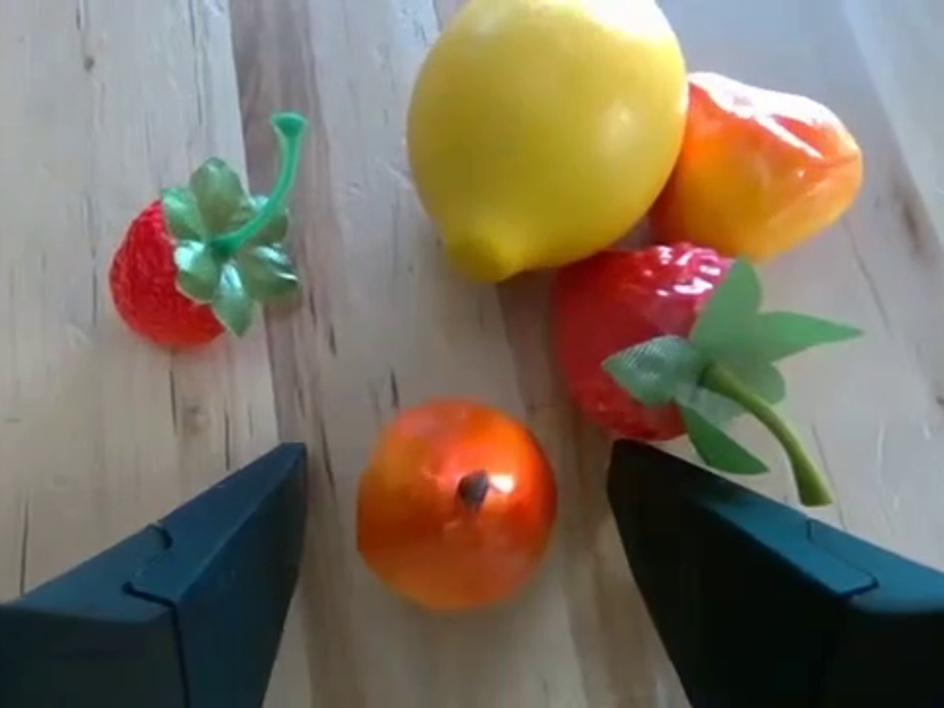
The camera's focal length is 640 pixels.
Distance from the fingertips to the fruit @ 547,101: 58 mm.
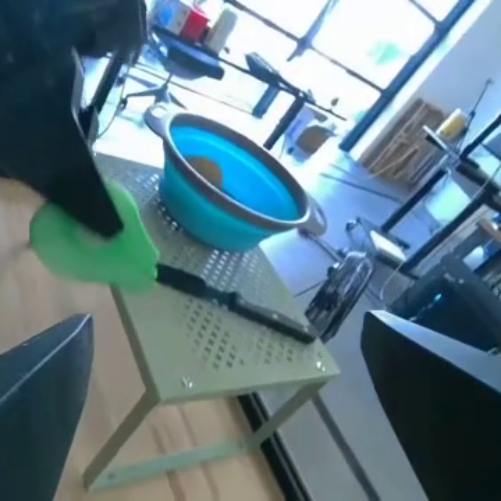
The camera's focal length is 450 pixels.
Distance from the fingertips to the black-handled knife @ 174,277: 323 mm.
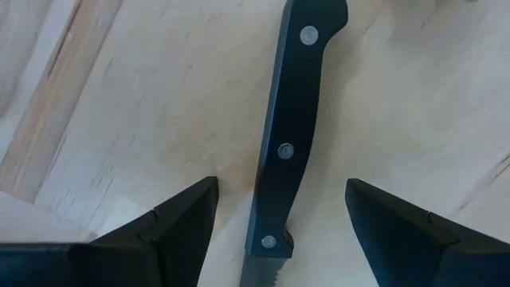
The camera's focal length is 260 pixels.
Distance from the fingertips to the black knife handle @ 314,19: 66 mm.
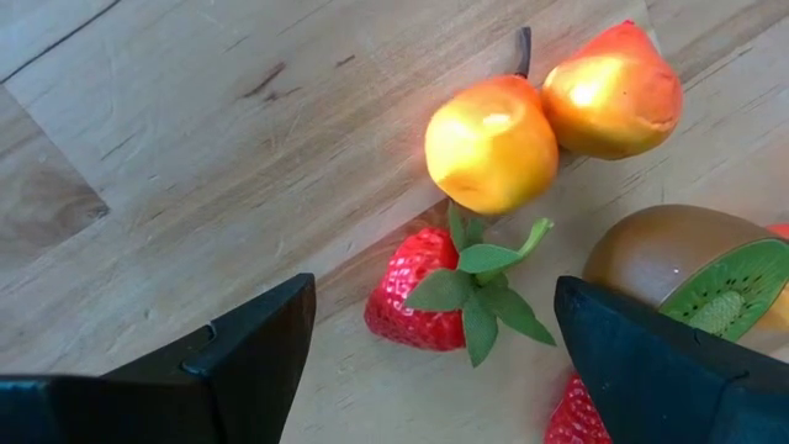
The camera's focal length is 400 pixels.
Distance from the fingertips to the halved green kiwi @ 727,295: 73 mm.
